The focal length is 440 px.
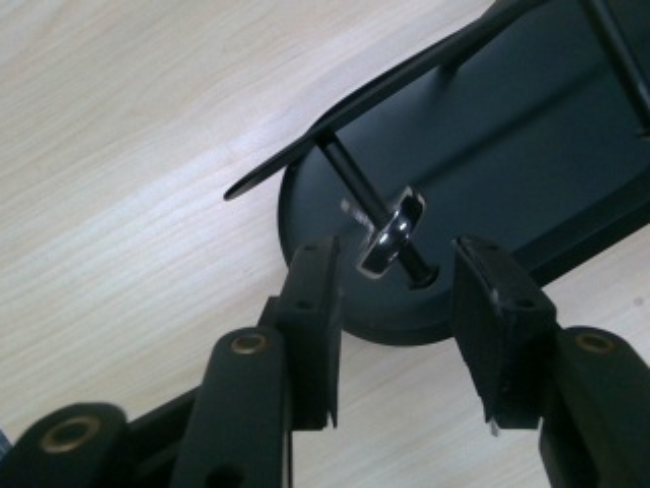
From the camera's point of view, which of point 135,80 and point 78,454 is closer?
point 78,454

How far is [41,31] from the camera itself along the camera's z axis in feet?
0.891

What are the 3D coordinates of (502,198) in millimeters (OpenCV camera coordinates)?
(114, -29, 274)

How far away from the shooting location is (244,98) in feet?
0.897

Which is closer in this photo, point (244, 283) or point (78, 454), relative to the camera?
point (78, 454)

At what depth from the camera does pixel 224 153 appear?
277mm

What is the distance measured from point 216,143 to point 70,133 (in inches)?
3.47

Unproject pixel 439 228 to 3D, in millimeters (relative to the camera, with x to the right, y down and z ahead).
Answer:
(74, -10, 277)

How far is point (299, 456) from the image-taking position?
296 millimetres

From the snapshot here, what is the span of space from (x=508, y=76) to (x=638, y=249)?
143 millimetres

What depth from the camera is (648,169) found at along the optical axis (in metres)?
0.269

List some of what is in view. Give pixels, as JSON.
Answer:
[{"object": "silver ring", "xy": [388, 232]}]

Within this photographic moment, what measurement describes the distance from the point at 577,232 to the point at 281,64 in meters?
0.216

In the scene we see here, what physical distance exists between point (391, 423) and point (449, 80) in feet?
0.738

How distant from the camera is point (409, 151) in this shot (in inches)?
10.69

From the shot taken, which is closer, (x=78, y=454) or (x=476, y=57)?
(x=78, y=454)

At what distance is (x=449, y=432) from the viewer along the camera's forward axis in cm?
29.2

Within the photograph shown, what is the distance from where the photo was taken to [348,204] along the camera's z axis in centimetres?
27.6
